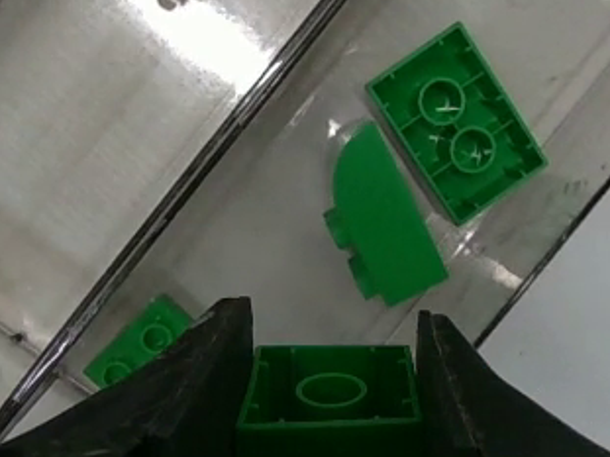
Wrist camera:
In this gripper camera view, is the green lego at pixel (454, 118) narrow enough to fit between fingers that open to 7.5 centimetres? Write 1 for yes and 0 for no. 1
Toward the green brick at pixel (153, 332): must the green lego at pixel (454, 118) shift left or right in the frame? Left
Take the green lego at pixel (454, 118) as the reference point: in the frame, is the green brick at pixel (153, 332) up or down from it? Down
